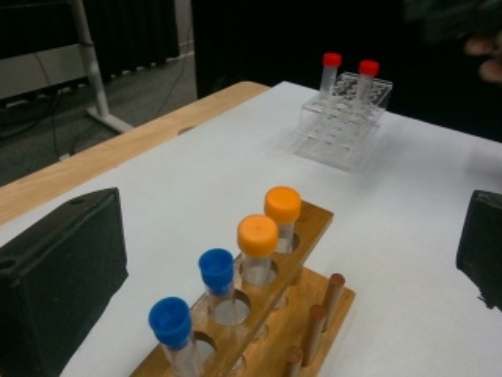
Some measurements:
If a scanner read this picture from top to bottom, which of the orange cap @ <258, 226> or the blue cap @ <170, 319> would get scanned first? The orange cap.
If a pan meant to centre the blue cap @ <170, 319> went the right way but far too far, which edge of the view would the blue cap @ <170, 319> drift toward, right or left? Right.
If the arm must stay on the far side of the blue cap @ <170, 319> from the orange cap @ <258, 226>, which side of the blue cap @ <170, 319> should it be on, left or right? Left.
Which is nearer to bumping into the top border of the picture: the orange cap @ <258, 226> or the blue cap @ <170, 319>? The orange cap.
